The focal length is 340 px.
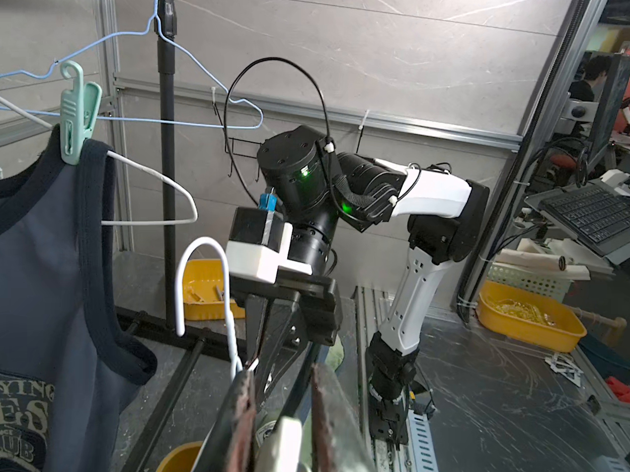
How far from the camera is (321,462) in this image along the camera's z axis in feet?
0.222

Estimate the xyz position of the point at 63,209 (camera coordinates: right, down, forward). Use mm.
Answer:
(-202, -20, 253)

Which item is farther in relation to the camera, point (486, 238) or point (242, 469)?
point (486, 238)

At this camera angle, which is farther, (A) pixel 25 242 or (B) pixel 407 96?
(B) pixel 407 96

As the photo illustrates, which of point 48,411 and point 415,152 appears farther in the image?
point 415,152

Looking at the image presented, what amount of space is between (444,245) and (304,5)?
55.9 centimetres

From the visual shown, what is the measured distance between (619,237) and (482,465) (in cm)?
52.5

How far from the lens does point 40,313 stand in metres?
0.288

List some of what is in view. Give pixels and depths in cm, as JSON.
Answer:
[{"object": "mint clothespin", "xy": [76, 117], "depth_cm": 21.7}, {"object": "white clothespin", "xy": [283, 461], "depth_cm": 7.0}]

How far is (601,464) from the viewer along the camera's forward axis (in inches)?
29.21

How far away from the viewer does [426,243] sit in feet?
1.864

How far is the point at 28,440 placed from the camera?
0.350 m

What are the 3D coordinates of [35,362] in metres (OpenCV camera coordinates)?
(-0.269, 0.113, 0.313)

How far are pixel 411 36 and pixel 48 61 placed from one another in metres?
0.771

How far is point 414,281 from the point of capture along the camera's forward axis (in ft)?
1.979

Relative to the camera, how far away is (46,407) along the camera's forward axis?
0.336m

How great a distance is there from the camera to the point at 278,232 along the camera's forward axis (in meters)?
0.239

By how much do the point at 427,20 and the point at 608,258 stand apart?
570 mm
